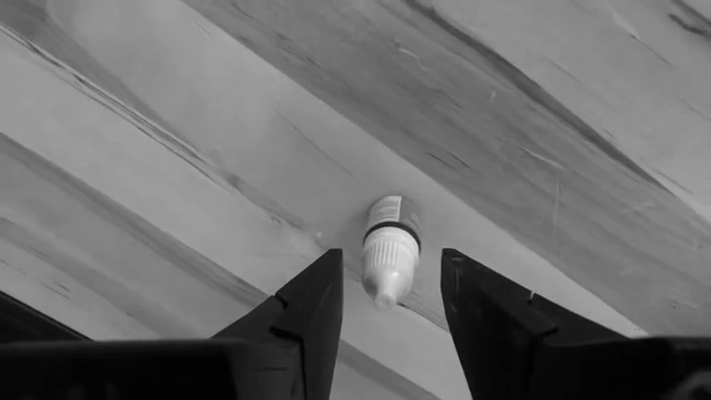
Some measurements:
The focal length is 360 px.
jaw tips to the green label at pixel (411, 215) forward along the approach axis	2.2 cm
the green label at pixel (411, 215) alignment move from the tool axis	right: 0.8 cm, then up: 0.6 cm
